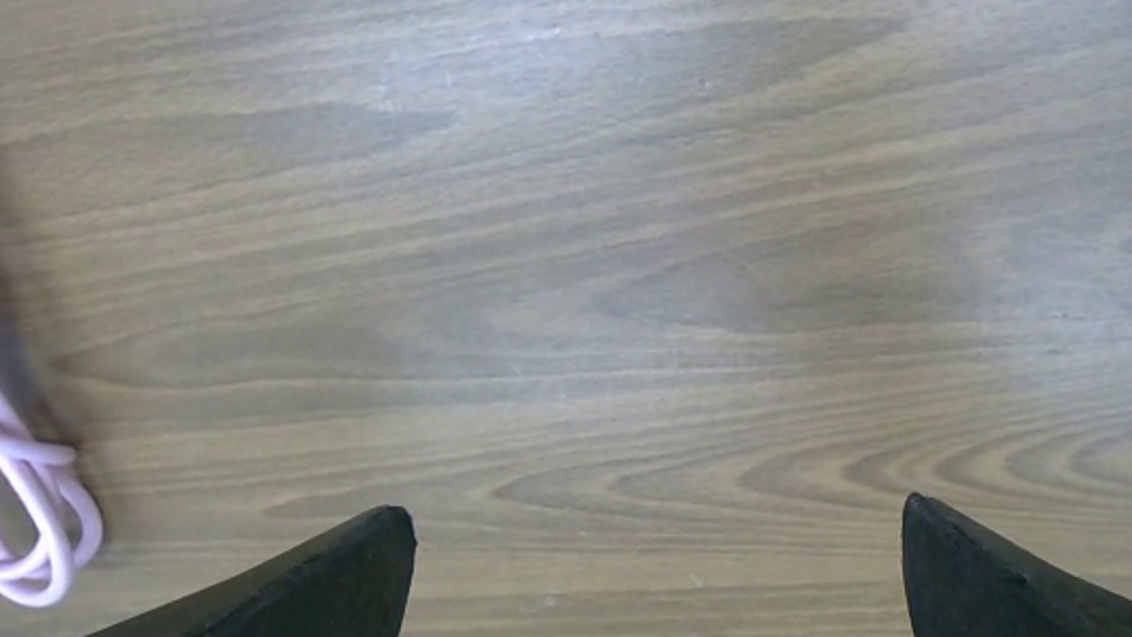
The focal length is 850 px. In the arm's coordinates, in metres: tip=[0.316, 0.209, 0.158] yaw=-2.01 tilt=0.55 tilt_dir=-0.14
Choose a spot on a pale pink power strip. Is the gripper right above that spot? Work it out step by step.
Pale pink power strip: at (39, 470)
Where the gripper would land: (740, 334)
Offset right in the picture ~ -0.263 m
Offset up in the picture ~ -0.055 m
Picture right, in the arm's axes = (cos(yaw), sin(yaw)) = (cos(-2.01), sin(-2.01)) = (-0.425, -0.905)
Picture up, in the arm's axes = (-sin(yaw), cos(yaw)) = (0.905, -0.425)
Move = offset right * picture right + offset up * picture up = -0.263 * (-0.425, -0.905) + (-0.055) * (0.905, -0.425) = (0.062, 0.261) m
Target = tip + move = (0.316, 0.209) + (0.062, 0.261) = (0.378, 0.470) m
Distance to move = sqrt(0.062**2 + 0.261**2) = 0.268 m
Lined up (within 0.02 m)? 0.268 >= 0.02, so no
